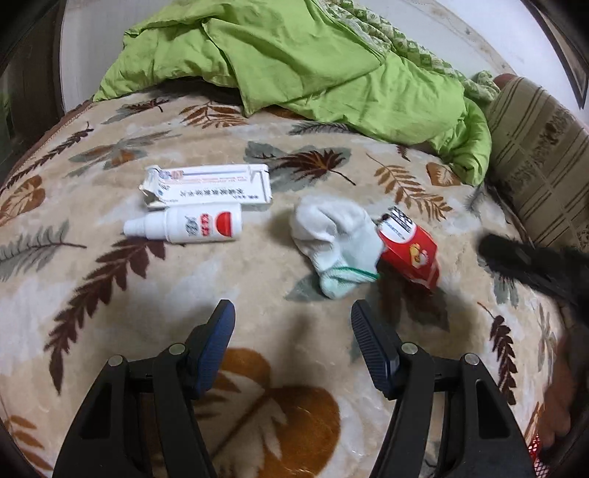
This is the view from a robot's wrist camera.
Question: How far off is the surface at <129, 198> from whoever took this picture?
A) 259 mm
B) 173 mm
Answer: B

Question: Which is farther out, the surface at <255, 335> or the surface at <370, 116>?
A) the surface at <255, 335>
B) the surface at <370, 116>
Answer: B

Question: Estimate the distance from the camera to the surface at <231, 385>.
A) 415 mm
B) 110 mm
C) 214 mm
D) 807 mm
Answer: B

Question: From this vantage point, how far off is the surface at <275, 425>?
A) 197 mm
B) 49 mm
C) 98 mm
D) 396 mm
Answer: C

